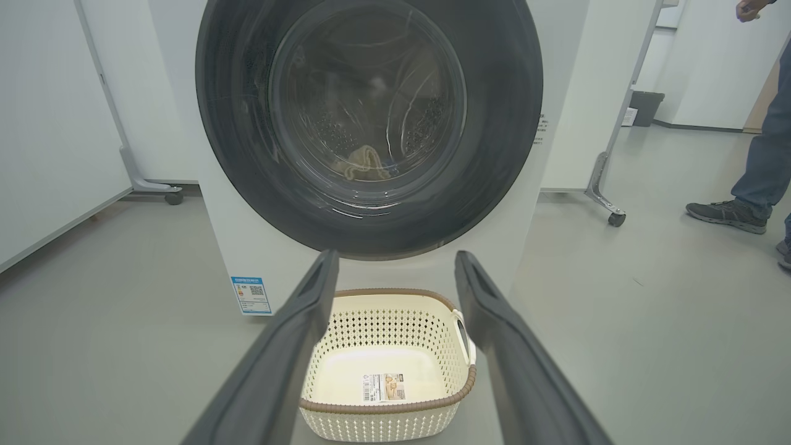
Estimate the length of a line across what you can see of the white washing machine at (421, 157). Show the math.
True size ~ 58.3 cm
Edge pixels: (191, 157), (547, 157)
Size in the image = 547 - 191 = 356 px
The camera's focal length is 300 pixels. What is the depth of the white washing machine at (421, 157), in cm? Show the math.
Distance = focal length * true size / size in the image = 300 * 58.3 / 356 = 49.1 cm
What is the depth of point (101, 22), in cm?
92.0
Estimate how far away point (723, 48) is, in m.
2.542
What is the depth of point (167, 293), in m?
0.786
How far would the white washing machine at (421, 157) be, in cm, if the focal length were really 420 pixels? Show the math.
Distance = focal length * true size / size in the image = 420 * 58.3 / 356 = 68.8 cm
